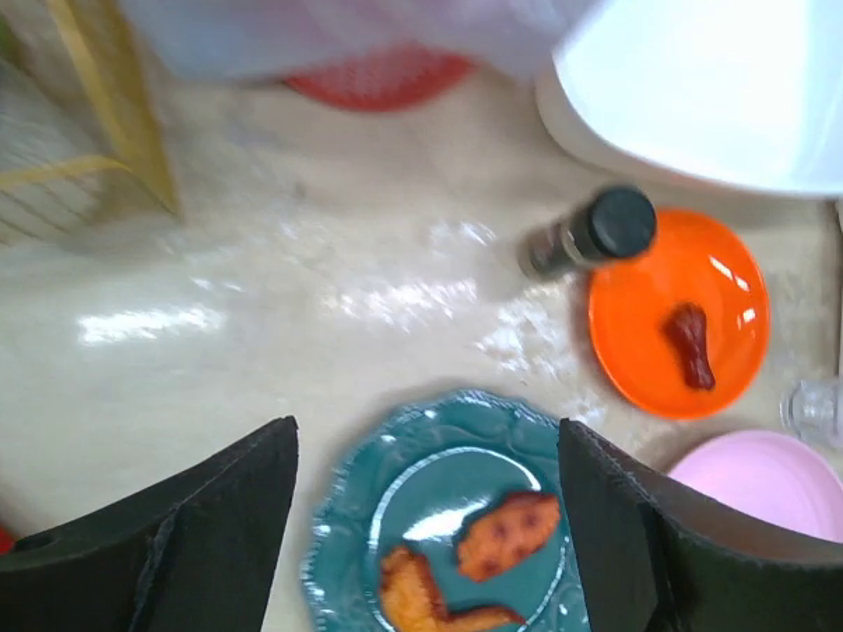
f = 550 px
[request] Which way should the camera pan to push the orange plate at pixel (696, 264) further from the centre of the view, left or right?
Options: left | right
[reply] left
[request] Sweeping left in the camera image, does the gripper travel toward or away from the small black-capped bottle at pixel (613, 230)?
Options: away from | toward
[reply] away from
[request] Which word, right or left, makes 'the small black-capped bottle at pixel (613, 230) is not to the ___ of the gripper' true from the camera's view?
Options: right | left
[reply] left
